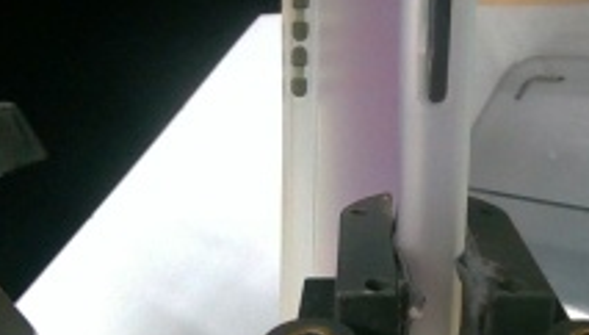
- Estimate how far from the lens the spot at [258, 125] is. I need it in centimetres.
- Around 47.6 centimetres.
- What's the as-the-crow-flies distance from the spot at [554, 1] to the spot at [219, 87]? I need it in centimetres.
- Around 29.1 centimetres.
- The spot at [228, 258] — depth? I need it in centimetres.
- Around 38.9 centimetres.
